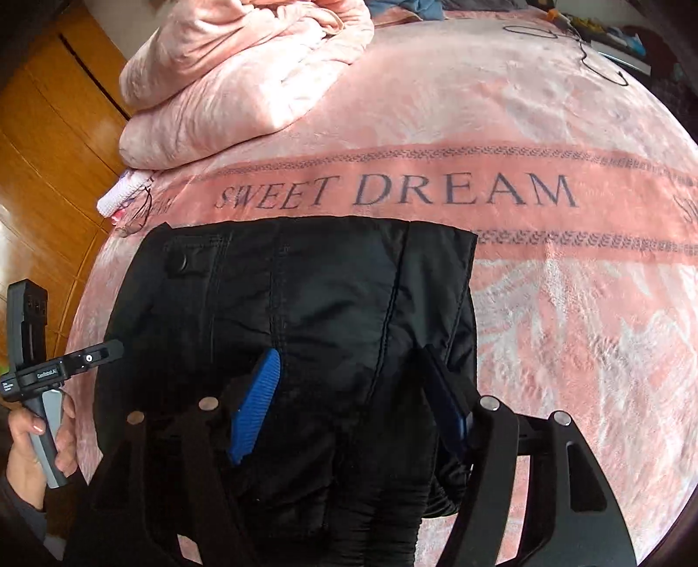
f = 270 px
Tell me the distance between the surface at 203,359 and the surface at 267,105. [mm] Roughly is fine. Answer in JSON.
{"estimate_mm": 366}
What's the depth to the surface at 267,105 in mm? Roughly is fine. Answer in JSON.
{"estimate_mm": 321}
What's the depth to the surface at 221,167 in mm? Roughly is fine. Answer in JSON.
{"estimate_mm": 371}
